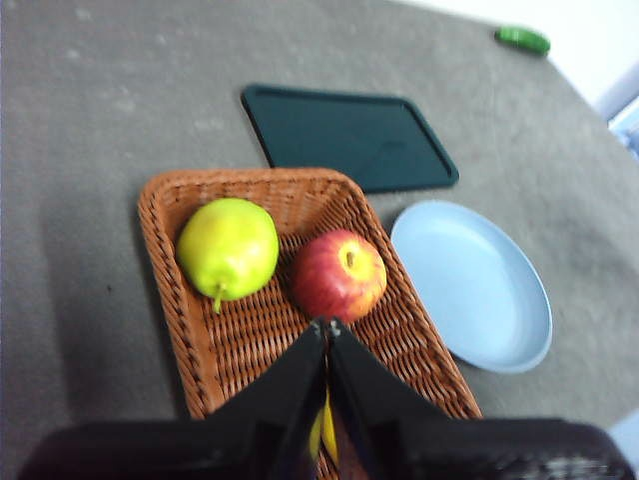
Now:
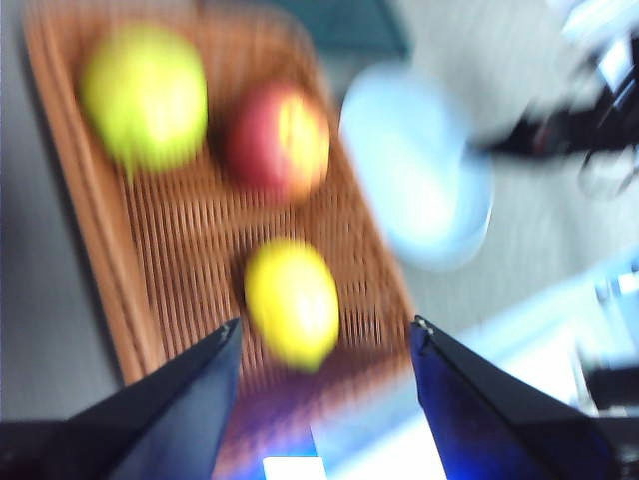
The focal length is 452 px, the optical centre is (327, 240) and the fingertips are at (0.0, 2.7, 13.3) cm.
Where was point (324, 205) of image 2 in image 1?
[385, 321]
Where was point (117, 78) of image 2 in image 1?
[207, 234]
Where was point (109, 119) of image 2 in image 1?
[200, 267]
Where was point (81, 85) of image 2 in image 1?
[179, 242]
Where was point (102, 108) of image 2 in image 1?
[194, 256]
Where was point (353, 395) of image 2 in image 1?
out of view
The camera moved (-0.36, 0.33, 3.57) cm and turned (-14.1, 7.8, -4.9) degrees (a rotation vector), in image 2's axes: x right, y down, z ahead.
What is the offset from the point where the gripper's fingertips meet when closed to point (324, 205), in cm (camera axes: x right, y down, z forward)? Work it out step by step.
Same point in image 1: (385, 321)
Lens distortion: small
Without the rotation = (385, 321) rotated by (14.1, -7.8, 4.9) degrees = (320, 211)
Parallax in y = 211 − 205 = 6 px, too small to triangulate
Depth by eye ≈ 35.5 cm
Right of the camera = (x − centre x) × depth / focal length = (324 − 327) × 35.5 / 452 = -0.2 cm
Down from the camera = (y − centre y) × depth / focal length = (205 − 240) × 35.5 / 452 = -2.7 cm
From the fingertips = (right, down, depth) − fingertips = (-0.2, -2.7, 35.5) − (0.0, 2.7, 13.3) = (-0.2, -5.4, 22.2) cm
If I closed now, would that point be between the fingertips? no
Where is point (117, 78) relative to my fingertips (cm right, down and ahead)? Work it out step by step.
Same point in image 1: (207, 234)
Lens distortion: small
Without the rotation = (207, 234) rotated by (14.1, -7.8, 4.9) degrees = (138, 103)
Parallax in y = 103 − 78 = 25 px
Pixels from centre = 103 − 240 = -137 px
Depth = (focal length × move down − pixels from centre × move ahead) / parallax = (452 × 0.33 − (-137) × 3.57) / 25 = (149.16 − (-489.09)) / 25 = 638.25 / 25 = 25.5 cm
Right of the camera ≈ -11.7 cm
Down from the camera ≈ -9.1 cm
From the fingertips = (right, down, depth) − fingertips = (-11.7, -9.1, 25.5) − (0.0, 2.7, 13.3) = (-11.7, -11.8, 12.2) cm
If I closed now, would that point be between the fingertips? no
